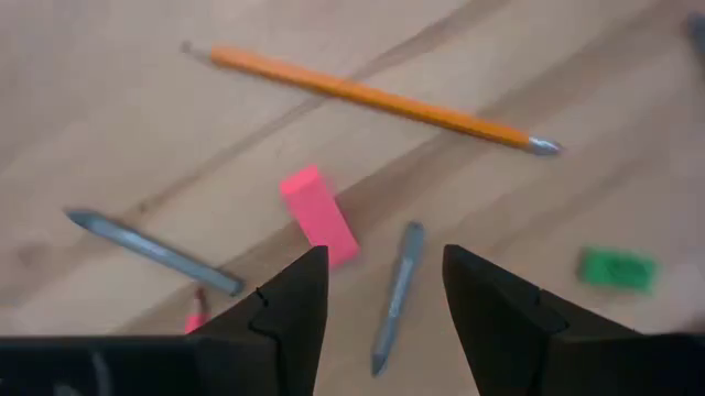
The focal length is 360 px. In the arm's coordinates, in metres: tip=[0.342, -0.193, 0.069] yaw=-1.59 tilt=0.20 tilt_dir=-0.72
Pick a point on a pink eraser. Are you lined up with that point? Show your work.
Pink eraser: at (321, 216)
Spot straight below the gripper: (355, 209)
Error right in the picture ≈ -0.018 m
Error up in the picture ≈ -0.003 m
Picture right, in the arm's axes = (cos(yaw), sin(yaw)) = (cos(-1.59), sin(-1.59)) = (-0.019, -1.000)
Picture up, in the arm's axes = (-sin(yaw), cos(yaw)) = (1.000, -0.019)
Move = error right × picture right + error up × picture up = -0.018 × (-0.019, -1.000) + (-0.003) × (1.000, -0.019) = (-0.003, 0.018) m
Target = tip + move = (0.342, -0.193) + (-0.003, 0.018) = (0.339, -0.175) m
Distance to move = √((-0.003)² + 0.018²) = 0.018 m
Lined up (within 0.02 m)? 0.018 < 0.02, so yes
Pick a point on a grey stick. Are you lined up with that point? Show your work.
Grey stick: at (396, 288)
Spot straight below the gripper: (355, 209)
Error right in the picture ≈ 0.021 m
Error up in the picture ≈ -0.044 m
Picture right, in the arm's axes = (cos(yaw), sin(yaw)) = (cos(-1.59), sin(-1.59)) = (-0.019, -1.000)
Picture up, in the arm's axes = (-sin(yaw), cos(yaw)) = (1.000, -0.019)
Move = error right × picture right + error up × picture up = 0.021 × (-0.019, -1.000) + (-0.044) × (1.000, -0.019) = (-0.044, -0.020) m
Target = tip + move = (0.342, -0.193) + (-0.044, -0.020) = (0.298, -0.213) m
Distance to move = √((-0.044)² + (-0.020)²) = 0.048 m
Lined up (within 0.02 m)? 0.048 ≥ 0.02, so no
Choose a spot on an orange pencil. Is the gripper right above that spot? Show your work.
Orange pencil: at (375, 100)
Spot straight below the gripper: (355, 209)
Error right in the picture ≈ 0.009 m
Error up in the picture ≈ 0.054 m
Picture right, in the arm's axes = (cos(yaw), sin(yaw)) = (cos(-1.59), sin(-1.59)) = (-0.019, -1.000)
Picture up, in the arm's axes = (-sin(yaw), cos(yaw)) = (1.000, -0.019)
Move = error right × picture right + error up × picture up = 0.009 × (-0.019, -1.000) + 0.054 × (1.000, -0.019) = (0.054, -0.010) m
Target = tip + move = (0.342, -0.193) + (0.054, -0.010) = (0.396, -0.203) m
Distance to move = √(0.054² + (-0.010)²) = 0.055 m
Lined up (within 0.02 m)? 0.055 ≥ 0.02, so no
